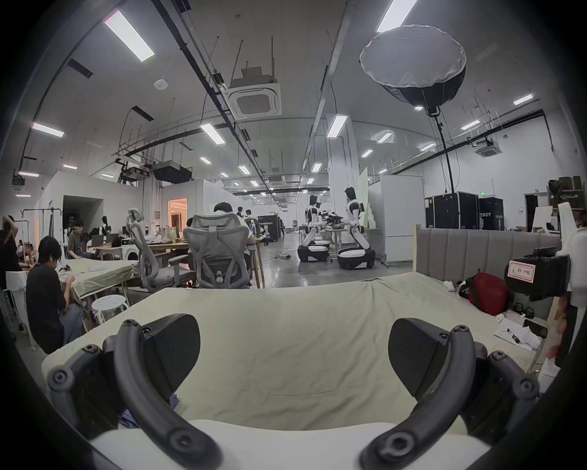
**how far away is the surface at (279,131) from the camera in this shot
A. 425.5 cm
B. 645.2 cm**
B

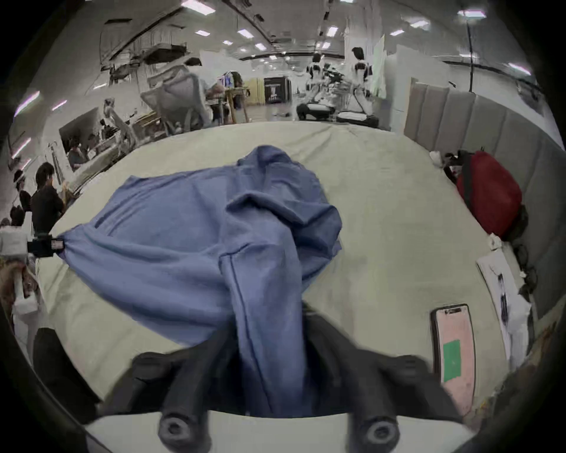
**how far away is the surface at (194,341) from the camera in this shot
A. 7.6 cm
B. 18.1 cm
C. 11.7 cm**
C

